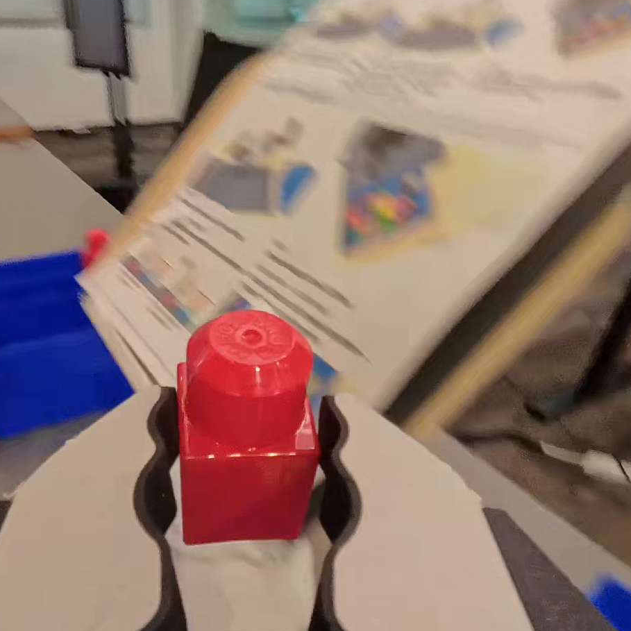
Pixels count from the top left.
Is the single red block at x=246, y=472 or pixel x=298, y=240 the nearer one?
The single red block at x=246, y=472.
Which is at a greater distance from the camera, pixel x=552, y=206 or pixel x=114, y=420?
Pixel x=552, y=206 sits farther back.
How far is pixel x=21, y=303 from me, looking through this camera? [inches]
It's about 26.0 in away.
Which is the far one, pixel x=327, y=448 or pixel x=427, y=111?
It would be pixel x=427, y=111.
